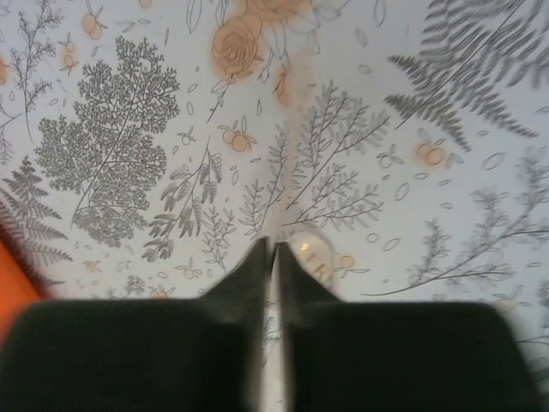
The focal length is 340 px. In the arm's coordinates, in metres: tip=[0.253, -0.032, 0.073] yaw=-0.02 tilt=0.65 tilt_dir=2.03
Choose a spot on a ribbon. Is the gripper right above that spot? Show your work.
Ribbon: pixel (291, 154)
Going straight down, the gripper lands at: (307, 207)
Error right in the picture ≈ -0.011 m
Error up in the picture ≈ 0.031 m
Picture right, in the arm's axes = (cos(yaw), sin(yaw)) = (cos(-0.02), sin(-0.02)) = (1.000, -0.020)
Picture up, in the arm's axes = (-sin(yaw), cos(yaw)) = (0.020, 1.000)
Move = error right * picture right + error up * picture up = -0.011 * (1.000, -0.020) + 0.031 * (0.020, 1.000) = (-0.010, 0.031) m
New position = tip + move = (0.253, -0.032) + (-0.010, 0.031) = (0.243, -0.001) m
Distance to move = sqrt((-0.010)^2 + 0.031^2) = 0.033 m
Lined up (within 0.02 m)? 0.033 >= 0.02, so no
